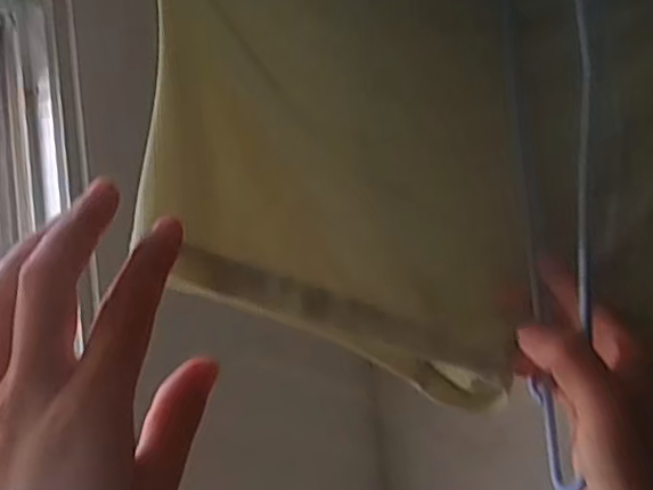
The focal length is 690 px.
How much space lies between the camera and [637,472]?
11.25 inches

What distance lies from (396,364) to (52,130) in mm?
724

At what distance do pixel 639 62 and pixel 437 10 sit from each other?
0.156 meters

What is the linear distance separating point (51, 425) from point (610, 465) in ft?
0.728

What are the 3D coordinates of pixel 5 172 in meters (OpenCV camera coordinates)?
(-0.448, -0.097, 0.962)

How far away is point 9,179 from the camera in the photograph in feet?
3.128

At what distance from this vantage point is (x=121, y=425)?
215mm

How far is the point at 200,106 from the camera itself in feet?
1.188

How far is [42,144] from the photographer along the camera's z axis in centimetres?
93.0

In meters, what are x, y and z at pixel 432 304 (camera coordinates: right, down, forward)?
(0.056, 0.034, 0.376)

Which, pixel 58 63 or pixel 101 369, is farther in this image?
pixel 58 63

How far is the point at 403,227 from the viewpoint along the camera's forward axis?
385mm

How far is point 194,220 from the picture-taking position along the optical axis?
0.354 m

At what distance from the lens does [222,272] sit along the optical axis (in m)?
0.351

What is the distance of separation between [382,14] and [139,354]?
243 millimetres

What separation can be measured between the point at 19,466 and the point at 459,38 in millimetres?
303

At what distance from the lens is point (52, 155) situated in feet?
3.026

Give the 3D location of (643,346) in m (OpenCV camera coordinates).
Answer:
(0.147, 0.049, 0.326)

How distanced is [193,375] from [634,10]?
14.63 inches
